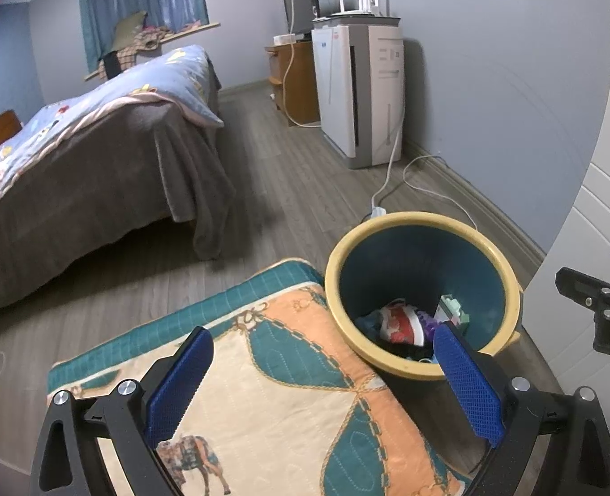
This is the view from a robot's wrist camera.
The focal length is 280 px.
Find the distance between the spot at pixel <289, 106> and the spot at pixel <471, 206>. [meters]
1.122

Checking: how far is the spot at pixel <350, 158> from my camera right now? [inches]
40.1

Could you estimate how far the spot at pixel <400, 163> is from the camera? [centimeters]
103.9

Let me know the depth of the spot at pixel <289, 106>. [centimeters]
141.8

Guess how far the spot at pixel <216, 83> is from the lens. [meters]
1.867

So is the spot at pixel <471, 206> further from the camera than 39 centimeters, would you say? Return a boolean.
True

